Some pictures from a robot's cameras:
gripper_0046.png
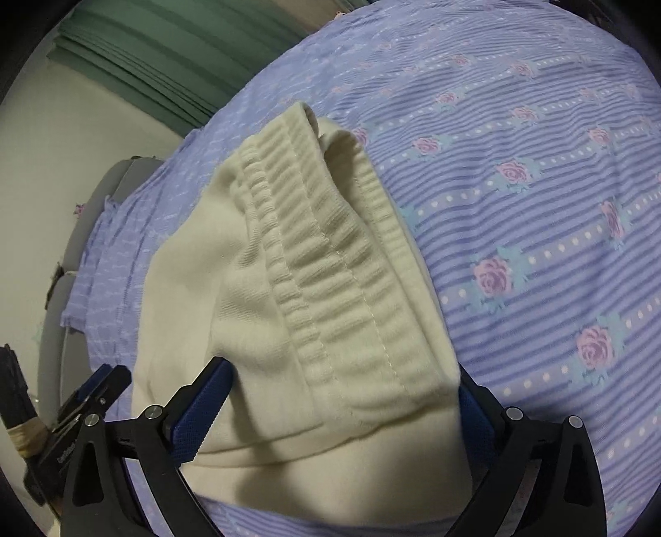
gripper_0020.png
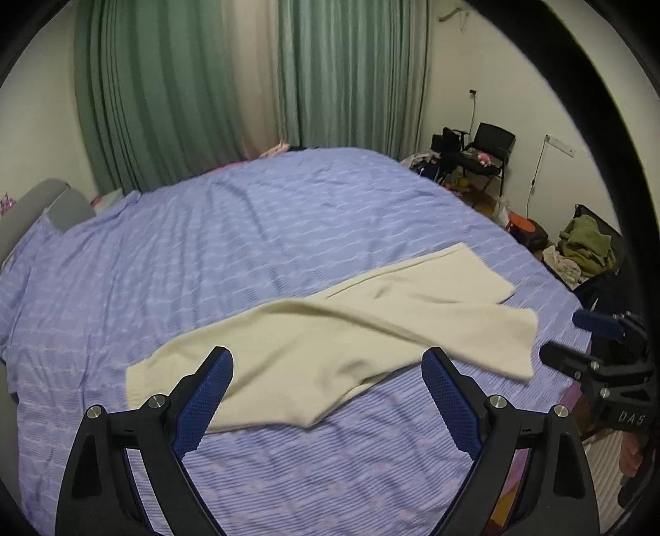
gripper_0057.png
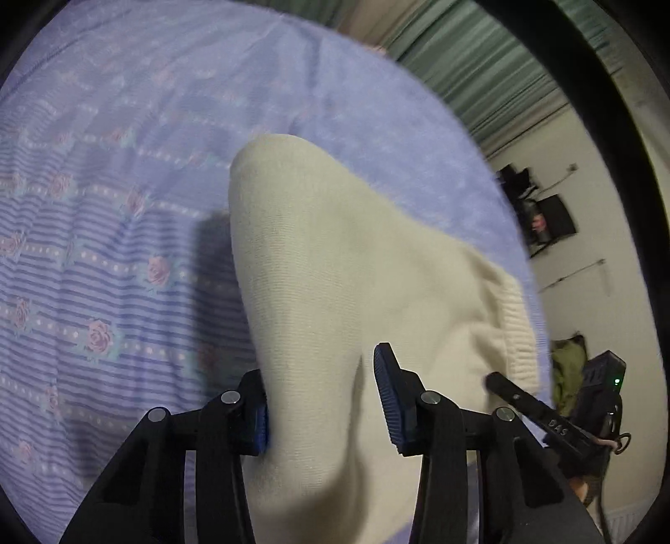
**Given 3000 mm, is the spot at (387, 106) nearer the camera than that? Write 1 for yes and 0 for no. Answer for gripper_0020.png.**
1

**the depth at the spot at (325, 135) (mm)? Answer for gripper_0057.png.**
264

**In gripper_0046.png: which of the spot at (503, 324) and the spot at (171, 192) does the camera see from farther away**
spot at (171, 192)

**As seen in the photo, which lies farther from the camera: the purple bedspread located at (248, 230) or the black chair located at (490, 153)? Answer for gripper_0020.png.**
black chair

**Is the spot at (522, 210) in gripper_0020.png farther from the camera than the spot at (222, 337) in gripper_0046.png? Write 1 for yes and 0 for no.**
1

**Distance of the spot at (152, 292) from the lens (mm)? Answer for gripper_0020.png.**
546

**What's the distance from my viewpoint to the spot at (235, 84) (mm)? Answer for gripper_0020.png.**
1446

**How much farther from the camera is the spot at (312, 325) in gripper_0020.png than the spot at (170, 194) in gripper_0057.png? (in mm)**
336

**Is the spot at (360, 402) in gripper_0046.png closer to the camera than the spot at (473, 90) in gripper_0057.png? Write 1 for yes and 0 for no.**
1

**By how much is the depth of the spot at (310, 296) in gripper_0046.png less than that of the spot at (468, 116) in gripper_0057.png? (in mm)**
1544

